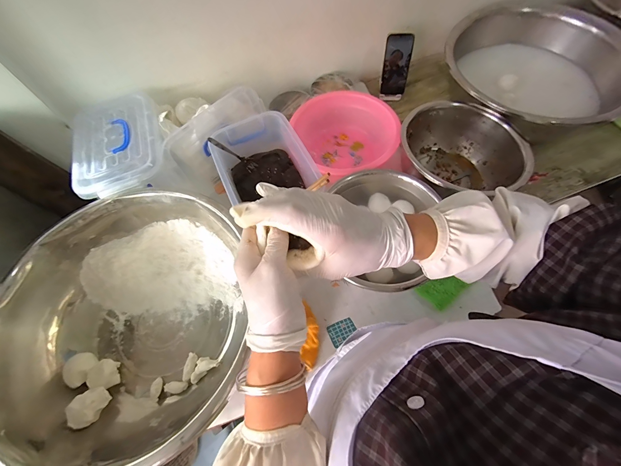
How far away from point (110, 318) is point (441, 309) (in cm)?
71.5

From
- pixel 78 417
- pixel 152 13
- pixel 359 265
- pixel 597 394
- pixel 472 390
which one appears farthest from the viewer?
pixel 152 13

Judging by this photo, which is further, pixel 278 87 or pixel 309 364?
pixel 278 87

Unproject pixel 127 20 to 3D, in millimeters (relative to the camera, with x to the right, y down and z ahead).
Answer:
(-412, -479, 629)

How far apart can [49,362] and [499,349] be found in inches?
28.35

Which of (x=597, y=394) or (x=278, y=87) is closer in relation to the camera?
(x=597, y=394)

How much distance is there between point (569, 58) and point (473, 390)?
3.549 ft

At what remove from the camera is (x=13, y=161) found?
0.672m

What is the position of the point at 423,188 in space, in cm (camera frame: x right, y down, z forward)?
(24.0, -9.4, 59.4)

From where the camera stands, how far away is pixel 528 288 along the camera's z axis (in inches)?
11.04

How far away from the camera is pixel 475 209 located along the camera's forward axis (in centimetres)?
28.2

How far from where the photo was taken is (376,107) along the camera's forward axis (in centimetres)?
73.0

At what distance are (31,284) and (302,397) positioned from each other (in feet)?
1.944

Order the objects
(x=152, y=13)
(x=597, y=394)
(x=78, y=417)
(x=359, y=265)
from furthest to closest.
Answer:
(x=152, y=13), (x=78, y=417), (x=359, y=265), (x=597, y=394)

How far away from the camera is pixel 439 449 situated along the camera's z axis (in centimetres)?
17.0

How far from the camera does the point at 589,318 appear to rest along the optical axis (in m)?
0.208

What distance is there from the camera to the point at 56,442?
1.463ft

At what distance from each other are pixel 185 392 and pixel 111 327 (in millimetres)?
223

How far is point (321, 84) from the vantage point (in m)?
0.854

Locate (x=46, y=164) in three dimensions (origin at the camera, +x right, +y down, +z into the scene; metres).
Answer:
(-0.678, -0.176, 0.720)

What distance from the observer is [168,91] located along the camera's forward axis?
740 millimetres

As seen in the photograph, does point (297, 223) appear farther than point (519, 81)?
No

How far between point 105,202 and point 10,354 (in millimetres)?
301
